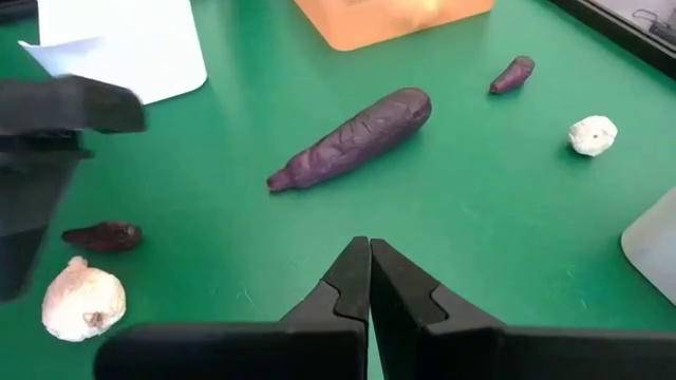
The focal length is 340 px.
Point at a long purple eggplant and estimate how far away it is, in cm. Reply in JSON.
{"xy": [378, 128], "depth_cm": 28.5}
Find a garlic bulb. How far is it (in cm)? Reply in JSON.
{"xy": [82, 304], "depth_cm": 20.3}
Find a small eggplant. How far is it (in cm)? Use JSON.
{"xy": [109, 236], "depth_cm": 24.9}
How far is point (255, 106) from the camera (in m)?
0.350
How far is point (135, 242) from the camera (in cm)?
25.4
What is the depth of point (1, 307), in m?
0.234
